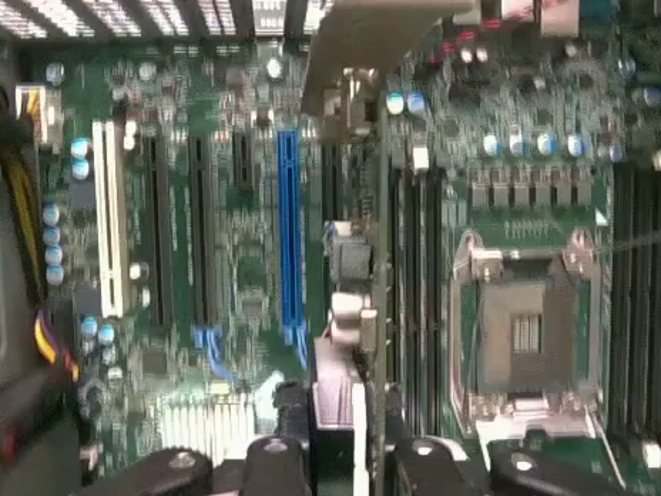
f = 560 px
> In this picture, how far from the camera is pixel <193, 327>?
26 centimeters
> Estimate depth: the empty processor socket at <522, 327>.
28 centimeters
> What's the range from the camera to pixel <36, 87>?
24 centimeters
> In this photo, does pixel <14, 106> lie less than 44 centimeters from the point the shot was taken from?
Yes
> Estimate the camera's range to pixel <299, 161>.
26 centimeters
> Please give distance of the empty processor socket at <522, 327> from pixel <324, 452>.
19 centimeters
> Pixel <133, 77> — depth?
25 centimeters
